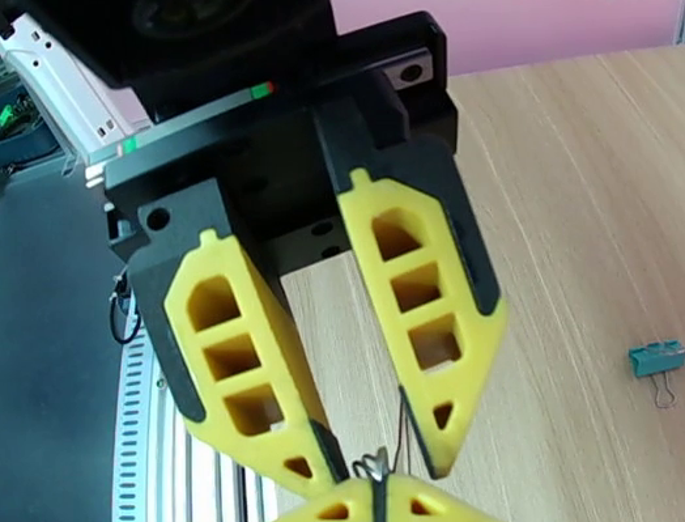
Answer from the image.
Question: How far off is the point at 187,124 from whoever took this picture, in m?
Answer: 0.130 m.

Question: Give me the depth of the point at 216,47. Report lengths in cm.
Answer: 7.8 cm.

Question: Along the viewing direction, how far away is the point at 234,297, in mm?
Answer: 118 mm.

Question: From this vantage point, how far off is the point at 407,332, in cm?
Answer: 11.1 cm.

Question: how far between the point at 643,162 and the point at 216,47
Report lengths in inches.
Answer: 24.3 in.

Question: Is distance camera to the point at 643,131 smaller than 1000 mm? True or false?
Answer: True.

